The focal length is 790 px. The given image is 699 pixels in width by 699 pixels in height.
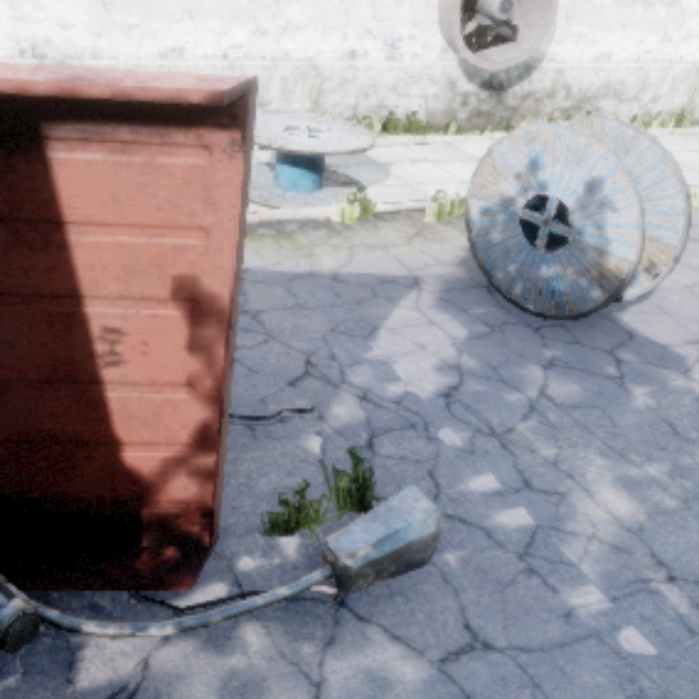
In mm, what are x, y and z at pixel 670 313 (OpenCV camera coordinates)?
(3557, -465, 9616)

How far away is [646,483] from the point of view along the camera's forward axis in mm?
6769

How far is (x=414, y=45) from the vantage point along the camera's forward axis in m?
14.3

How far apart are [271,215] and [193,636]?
667cm

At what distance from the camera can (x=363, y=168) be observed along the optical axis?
1292 centimetres

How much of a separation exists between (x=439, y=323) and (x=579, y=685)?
4227mm

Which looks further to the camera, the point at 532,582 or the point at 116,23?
the point at 116,23

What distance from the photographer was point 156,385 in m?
4.47

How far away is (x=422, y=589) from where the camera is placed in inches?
212

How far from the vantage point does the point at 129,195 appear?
3.84 meters

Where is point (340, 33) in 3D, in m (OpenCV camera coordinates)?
(-0.19, -5.58, 13.47)

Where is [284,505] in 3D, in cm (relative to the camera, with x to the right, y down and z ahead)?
(-47, 102, 537)

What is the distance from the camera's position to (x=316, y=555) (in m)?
5.35

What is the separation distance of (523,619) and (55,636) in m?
2.86

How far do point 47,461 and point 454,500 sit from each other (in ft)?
9.95

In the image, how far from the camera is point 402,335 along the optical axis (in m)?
8.24

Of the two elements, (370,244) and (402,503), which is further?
(370,244)

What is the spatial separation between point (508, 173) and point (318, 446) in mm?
4107

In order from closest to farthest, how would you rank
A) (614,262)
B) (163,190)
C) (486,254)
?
1. (163,190)
2. (614,262)
3. (486,254)

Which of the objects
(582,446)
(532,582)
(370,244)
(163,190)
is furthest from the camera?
(370,244)

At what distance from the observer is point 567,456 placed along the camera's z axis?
6.91 meters

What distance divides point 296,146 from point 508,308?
3634mm

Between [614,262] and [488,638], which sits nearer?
[488,638]
